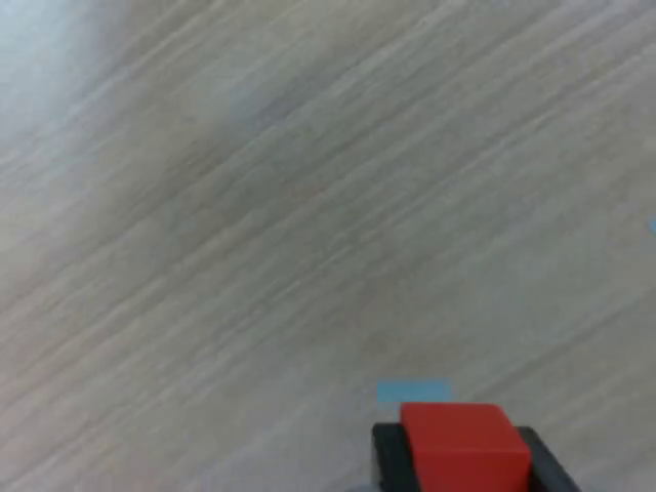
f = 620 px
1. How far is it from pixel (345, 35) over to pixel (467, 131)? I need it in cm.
4.5cm
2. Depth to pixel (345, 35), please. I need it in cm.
17.9cm
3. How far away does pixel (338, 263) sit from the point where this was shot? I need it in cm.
19.2cm
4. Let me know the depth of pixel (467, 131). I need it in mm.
184mm
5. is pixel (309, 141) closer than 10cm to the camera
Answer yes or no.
no
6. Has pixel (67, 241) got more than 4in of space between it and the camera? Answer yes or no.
yes
